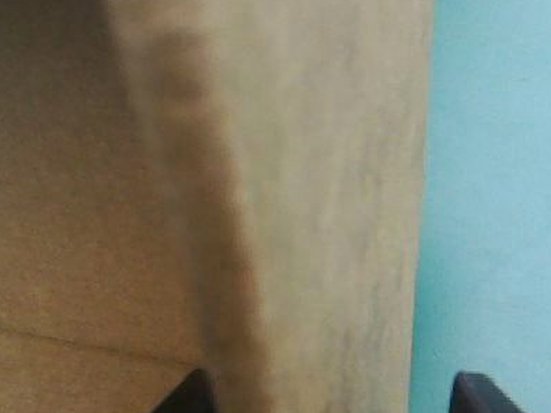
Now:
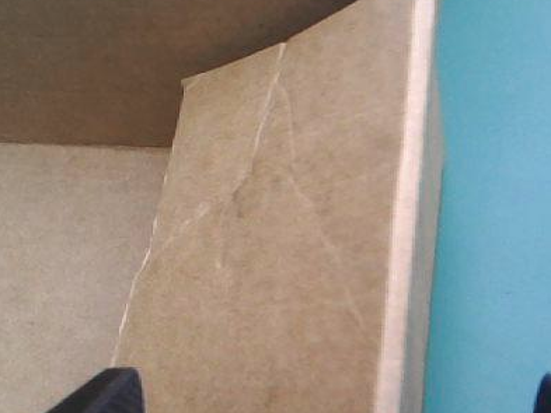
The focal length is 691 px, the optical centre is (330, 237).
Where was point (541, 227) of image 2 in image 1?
[546, 21]
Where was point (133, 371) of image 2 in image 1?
on the gripper
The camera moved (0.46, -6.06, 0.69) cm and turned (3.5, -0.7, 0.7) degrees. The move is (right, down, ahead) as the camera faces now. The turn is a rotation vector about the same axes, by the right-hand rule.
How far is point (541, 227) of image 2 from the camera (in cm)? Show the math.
Match in image 1: (546, 21)
Lens distortion: small
With the camera's turn undone = (546, 21) rotated by (-3.5, 0.7, -0.7) degrees = (549, 63)
Parallax in y = 63 - 227 = -164 px
Pixels from centre = 63 - 237 = -174 px
Depth = (focal length * move down - pixels from centre * move ahead) / parallax = (691 * (-6.06) - (-174) * 0.69) / (-164) = (-4187.46 - (-120.06)) / (-164) = -4067.4 / (-164) = 24.8 cm
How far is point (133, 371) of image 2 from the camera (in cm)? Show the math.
Match in image 1: it moves with the camera, so can't triangulate
Estimated depth ~ 11.6 cm
